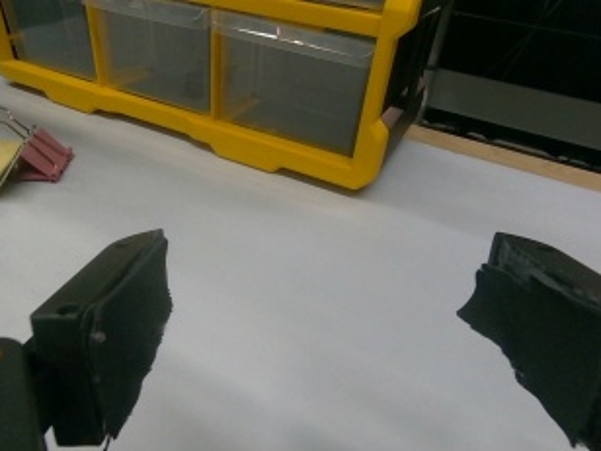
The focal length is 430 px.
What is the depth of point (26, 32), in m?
0.39
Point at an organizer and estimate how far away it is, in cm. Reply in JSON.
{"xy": [281, 79], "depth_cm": 29.6}
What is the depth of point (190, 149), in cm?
34.6
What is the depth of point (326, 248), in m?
0.26
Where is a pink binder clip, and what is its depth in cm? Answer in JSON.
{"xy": [45, 157], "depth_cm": 29.3}
